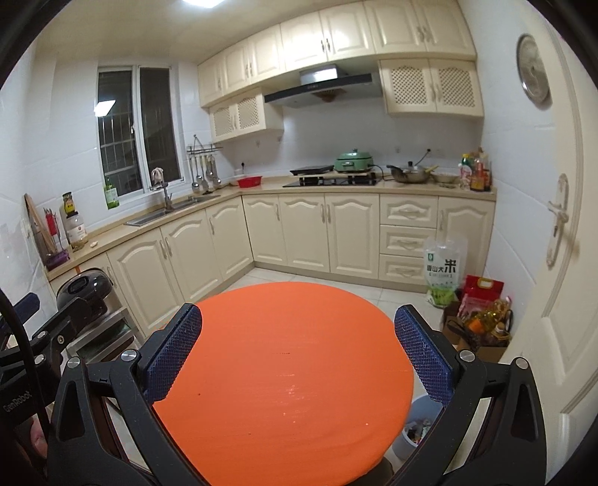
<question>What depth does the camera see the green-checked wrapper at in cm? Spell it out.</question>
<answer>Not visible</answer>
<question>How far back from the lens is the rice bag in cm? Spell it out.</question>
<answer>One hundred twenty-six centimetres</answer>
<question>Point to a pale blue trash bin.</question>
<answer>(418, 422)</answer>
